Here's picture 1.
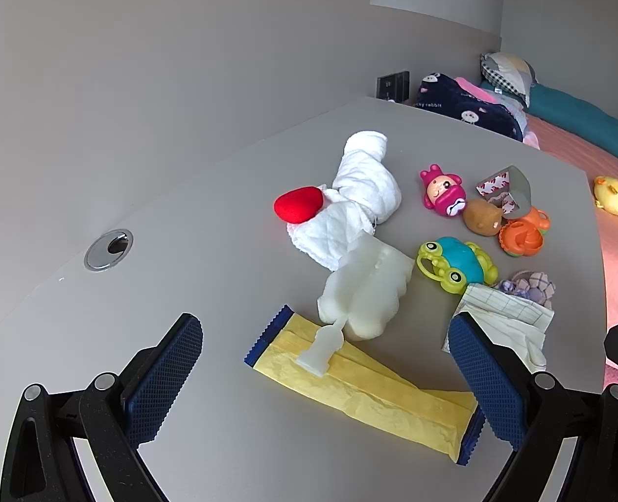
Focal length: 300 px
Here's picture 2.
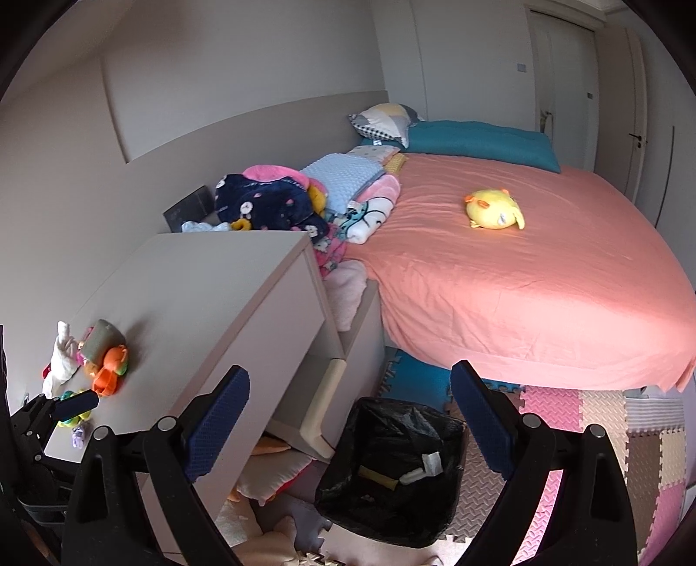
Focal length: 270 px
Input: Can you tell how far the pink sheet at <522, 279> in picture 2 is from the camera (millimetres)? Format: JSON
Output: {"value_mm": 620}
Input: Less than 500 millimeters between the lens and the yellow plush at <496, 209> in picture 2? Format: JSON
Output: {"value": false}
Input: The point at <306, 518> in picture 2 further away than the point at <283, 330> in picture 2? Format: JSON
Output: {"value": true}
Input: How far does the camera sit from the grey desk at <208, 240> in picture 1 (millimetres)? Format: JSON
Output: {"value_mm": 276}
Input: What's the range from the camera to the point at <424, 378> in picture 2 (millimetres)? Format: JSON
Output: {"value_mm": 960}
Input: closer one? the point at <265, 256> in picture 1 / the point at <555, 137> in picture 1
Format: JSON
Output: {"value": "point at <265, 256> in picture 1"}
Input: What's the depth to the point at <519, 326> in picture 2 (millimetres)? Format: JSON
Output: {"value_mm": 652}
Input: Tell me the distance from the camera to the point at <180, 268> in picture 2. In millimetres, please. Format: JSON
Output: {"value_mm": 385}
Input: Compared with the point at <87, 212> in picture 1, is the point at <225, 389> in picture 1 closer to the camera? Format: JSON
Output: {"value": true}
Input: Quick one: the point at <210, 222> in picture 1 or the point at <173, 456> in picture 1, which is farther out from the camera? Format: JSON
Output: {"value": "point at <210, 222> in picture 1"}
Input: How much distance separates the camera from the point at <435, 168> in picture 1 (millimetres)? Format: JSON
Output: {"value_mm": 297}
